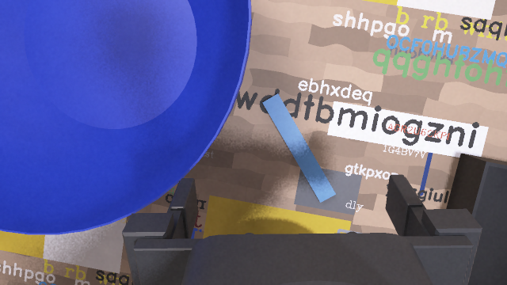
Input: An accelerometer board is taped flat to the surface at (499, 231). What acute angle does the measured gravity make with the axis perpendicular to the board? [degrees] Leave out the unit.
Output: 0
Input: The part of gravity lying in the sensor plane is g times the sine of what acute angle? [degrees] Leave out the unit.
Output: 8
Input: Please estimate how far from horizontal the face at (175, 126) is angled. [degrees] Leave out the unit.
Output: 51
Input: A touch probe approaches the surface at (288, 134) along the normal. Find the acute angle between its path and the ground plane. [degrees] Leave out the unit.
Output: 90
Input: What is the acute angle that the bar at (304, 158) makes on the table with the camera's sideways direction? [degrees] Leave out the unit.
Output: 60
